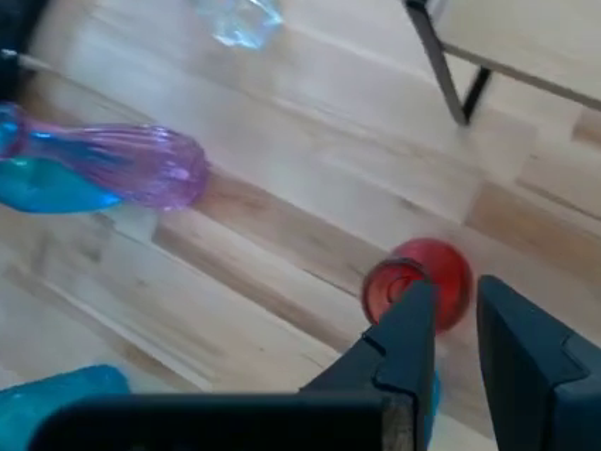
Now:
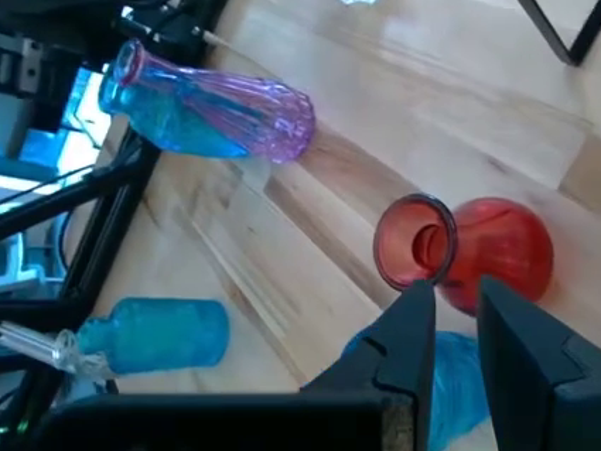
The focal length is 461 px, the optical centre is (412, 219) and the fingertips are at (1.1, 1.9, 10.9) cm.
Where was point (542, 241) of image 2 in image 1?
[465, 270]
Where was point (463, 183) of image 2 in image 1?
[381, 221]
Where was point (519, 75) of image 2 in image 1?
[418, 130]
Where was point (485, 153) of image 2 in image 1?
[398, 195]
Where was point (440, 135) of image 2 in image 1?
[351, 179]
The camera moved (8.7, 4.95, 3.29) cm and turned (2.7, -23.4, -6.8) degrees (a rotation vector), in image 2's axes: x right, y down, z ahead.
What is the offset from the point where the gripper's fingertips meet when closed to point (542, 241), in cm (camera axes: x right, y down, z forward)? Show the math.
In image 1: (465, 270)
Lens distortion: small
Without the rotation = (465, 270) rotated by (-2.7, 23.4, 6.8) degrees = (669, 321)
Parallax in x = 669 − 542 = 127 px
Pixels from centre = 669 − 412 = 257 px
Depth = (focal length × move right − pixels from centre × move ahead) ÷ parallax = (461 × 8.7 − 257 × 3.29) ÷ 127 = (4010.7 − 845.53) ÷ 127 = 3165.17 ÷ 127 = 24.9 cm
Right of the camera = (x − centre x) × depth ÷ focal length = (542 − 412) × 24.9 ÷ 461 = 7.0 cm
Down from the camera = (y − centre y) × depth ÷ focal length = (241 − 219) × 24.9 ÷ 461 = 1.2 cm
Offset = (right, down, depth) − fingertips = (7.0, 1.2, 24.9) − (1.1, 1.9, 10.9) = (5.9, -0.7, 14.0) cm
Between the fingers? no
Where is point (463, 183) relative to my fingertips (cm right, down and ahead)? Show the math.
In image 1: (381, 221)
Lens distortion: small
Without the rotation = (381, 221) rotated by (-2.7, 23.4, 6.8) degrees = (574, 252)
Parallax in x = 574 − 463 = 111 px
Pixels from centre = 574 − 412 = 162 px
Depth = (focal length × move right − pixels from centre × move ahead) ÷ parallax = (461 × 8.7 − 162 × 3.29) ÷ 111 = (4010.7 − 532.98) ÷ 111 = 3477.72 ÷ 111 = 31.3 cm
Right of the camera = (x − centre x) × depth ÷ focal length = (463 − 412) × 31.3 ÷ 461 = 3.5 cm
Down from the camera = (y − centre y) × depth ÷ focal length = (183 − 219) × 31.3 ÷ 461 = -2.4 cm
Offset = (right, down, depth) − fingertips = (3.5, -2.4, 31.3) − (1.1, 1.9, 10.9) = (2.4, -4.3, 20.4) cm
Between the fingers? no
